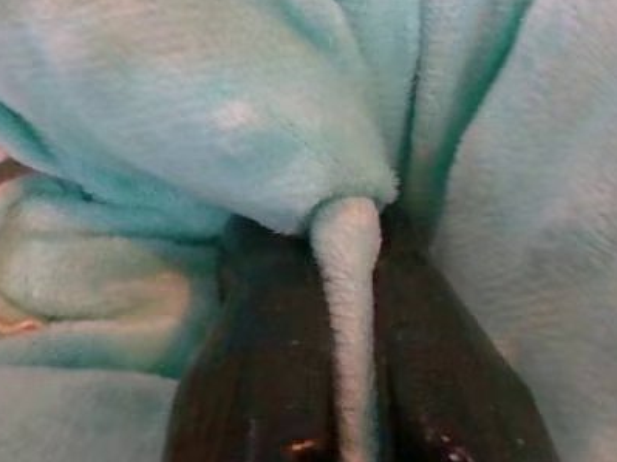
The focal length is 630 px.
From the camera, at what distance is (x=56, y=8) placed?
0.202ft

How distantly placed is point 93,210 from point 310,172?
3.9 centimetres

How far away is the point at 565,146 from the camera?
7.8cm

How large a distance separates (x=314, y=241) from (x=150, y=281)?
0.033 meters

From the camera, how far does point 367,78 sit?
0.085m

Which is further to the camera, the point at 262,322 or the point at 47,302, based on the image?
the point at 47,302

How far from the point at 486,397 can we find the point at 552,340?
19 mm

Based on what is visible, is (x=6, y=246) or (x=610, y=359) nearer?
(x=610, y=359)

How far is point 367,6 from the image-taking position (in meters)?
0.083

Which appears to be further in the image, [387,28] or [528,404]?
[387,28]

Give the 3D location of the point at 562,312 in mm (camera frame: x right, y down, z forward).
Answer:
(30, 10, 76)

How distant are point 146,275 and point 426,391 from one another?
49mm

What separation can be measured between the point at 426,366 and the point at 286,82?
0.114ft

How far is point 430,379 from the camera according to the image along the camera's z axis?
0.207 ft

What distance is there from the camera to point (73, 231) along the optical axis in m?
0.096

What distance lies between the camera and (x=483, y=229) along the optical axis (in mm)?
86

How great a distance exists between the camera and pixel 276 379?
0.062 metres

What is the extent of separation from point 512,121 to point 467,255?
1.9 cm

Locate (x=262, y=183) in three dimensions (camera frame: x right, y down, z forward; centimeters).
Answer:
(-0.5, -0.6, 7.3)

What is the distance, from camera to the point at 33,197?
9.7cm

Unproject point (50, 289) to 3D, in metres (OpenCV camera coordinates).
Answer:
(-0.039, 0.009, 0.095)
